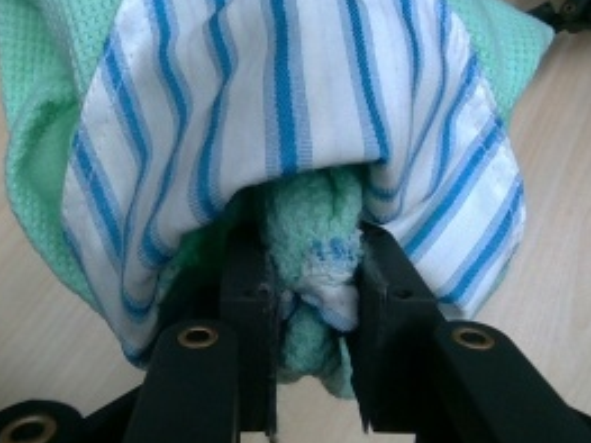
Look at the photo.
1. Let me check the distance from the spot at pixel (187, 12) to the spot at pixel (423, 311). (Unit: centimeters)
6.5 centimeters.
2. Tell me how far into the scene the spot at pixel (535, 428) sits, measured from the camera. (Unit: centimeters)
5.5 centimeters.
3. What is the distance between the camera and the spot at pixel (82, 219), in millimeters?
88 millimeters.
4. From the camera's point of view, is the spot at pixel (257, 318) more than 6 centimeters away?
Yes.
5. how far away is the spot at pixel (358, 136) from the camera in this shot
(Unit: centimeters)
7.5 centimeters.
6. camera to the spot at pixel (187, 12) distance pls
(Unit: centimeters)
8.6 centimeters.
